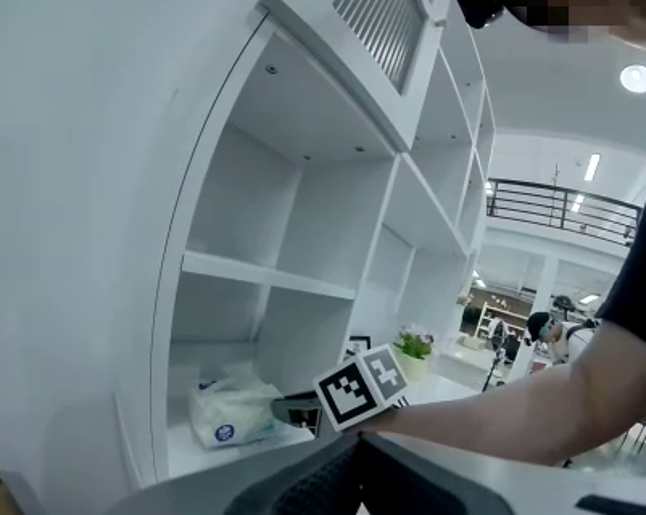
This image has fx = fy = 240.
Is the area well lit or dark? The area is well lit, with bright ceiling lights in the background.
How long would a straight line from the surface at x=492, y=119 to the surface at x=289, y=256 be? 1070 mm
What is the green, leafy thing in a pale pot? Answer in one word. Plant
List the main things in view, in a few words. White shelves, a soft pack, a potted plant, a patterned cube, a person's arm, a railing
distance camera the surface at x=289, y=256 513 mm
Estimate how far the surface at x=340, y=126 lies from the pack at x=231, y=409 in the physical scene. 425 mm
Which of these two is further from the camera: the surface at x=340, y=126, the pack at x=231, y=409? the surface at x=340, y=126
